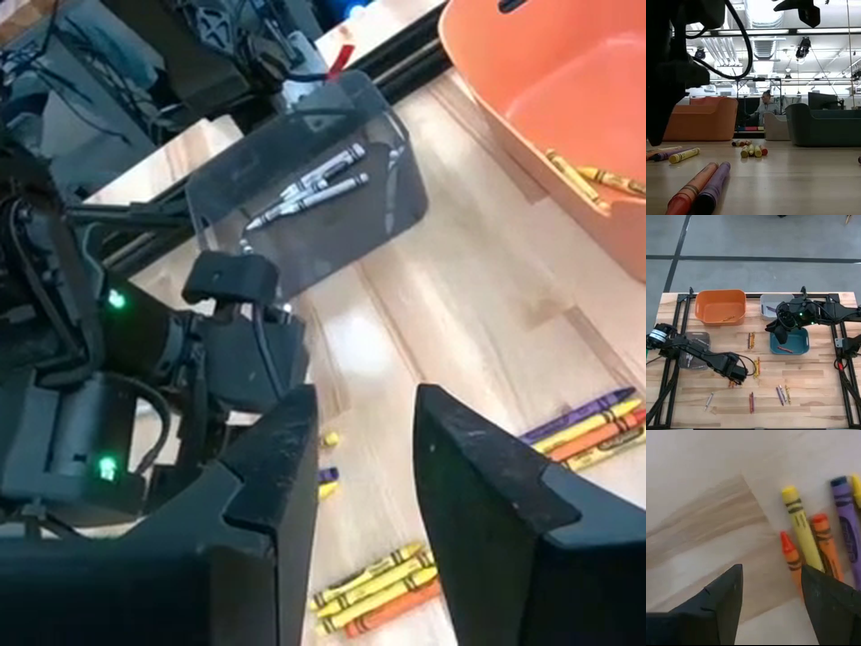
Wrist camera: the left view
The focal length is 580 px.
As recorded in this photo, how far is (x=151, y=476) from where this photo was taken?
35.7cm

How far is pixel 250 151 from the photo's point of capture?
579 millimetres

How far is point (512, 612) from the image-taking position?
2.70 inches

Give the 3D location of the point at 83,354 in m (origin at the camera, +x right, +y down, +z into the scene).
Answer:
(-0.110, 0.014, 0.266)

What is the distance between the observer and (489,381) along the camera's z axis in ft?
1.352

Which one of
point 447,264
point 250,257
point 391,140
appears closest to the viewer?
point 250,257

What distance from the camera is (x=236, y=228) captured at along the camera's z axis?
59.1 cm

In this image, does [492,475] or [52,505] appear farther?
[52,505]

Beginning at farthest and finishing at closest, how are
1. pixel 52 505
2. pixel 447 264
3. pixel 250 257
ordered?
pixel 447 264, pixel 250 257, pixel 52 505

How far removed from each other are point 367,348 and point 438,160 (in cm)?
19.5

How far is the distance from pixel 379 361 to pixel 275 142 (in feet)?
0.851

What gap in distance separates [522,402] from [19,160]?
0.330 metres

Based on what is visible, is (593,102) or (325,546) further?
(593,102)

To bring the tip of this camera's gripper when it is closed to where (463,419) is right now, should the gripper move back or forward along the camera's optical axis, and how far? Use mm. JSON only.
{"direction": "back", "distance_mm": 19}

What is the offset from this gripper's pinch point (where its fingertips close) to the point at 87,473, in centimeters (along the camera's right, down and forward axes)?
(-11.6, 4.9, 15.1)

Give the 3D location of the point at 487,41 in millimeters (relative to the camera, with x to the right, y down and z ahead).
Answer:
(132, -225, 463)

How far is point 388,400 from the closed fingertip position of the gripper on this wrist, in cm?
33.5

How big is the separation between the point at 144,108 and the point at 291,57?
132.3 centimetres

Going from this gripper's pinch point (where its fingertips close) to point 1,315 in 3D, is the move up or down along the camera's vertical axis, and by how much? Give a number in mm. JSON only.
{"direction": "up", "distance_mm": 21}

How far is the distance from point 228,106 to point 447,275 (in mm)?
262

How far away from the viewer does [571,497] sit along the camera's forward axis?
0.066 m

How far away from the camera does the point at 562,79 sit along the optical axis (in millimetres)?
501

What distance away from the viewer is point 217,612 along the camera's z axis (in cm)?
3.4

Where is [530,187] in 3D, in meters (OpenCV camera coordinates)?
(0.169, -0.110, 0.474)

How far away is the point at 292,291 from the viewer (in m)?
0.530

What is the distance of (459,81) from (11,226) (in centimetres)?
46.3

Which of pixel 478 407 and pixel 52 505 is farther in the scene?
pixel 478 407
